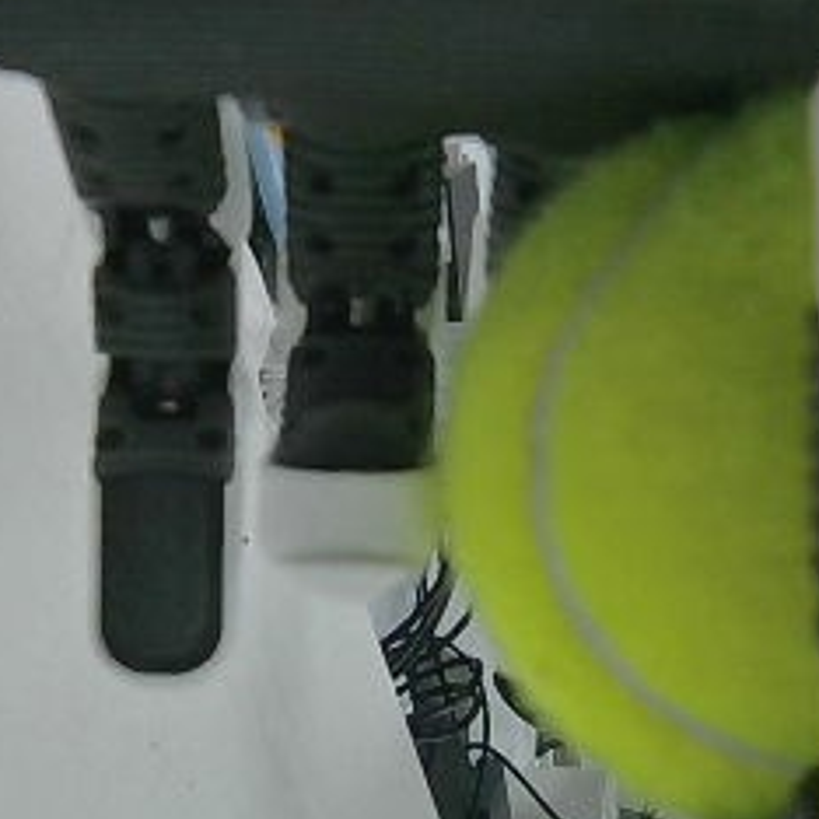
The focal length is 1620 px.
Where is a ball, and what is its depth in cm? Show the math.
Position in the image: (635, 432)
Edges: (633, 141), (633, 792)
Span in pixels = 792 − 141 = 651 px
True span ≈ 4.3 cm
Depth = focal length × true span ÷ span in pixels = 1620 × 4.3 ÷ 651 = 10.7 cm
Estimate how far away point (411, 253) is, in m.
0.16
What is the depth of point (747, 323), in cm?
9.7
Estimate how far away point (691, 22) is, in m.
0.09
